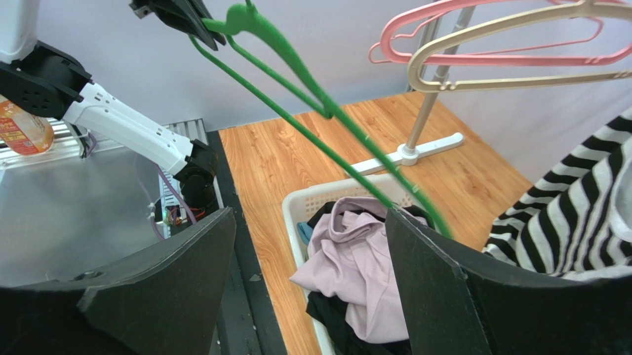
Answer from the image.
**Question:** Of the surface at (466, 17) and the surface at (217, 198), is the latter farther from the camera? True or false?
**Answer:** true

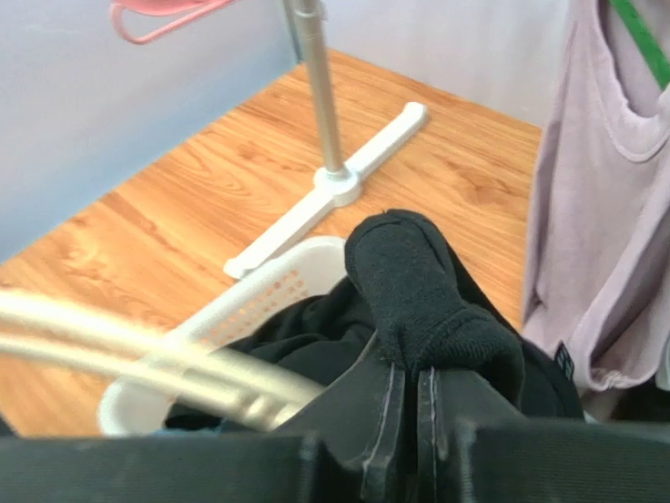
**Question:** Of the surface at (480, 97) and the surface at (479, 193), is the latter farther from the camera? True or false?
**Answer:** false

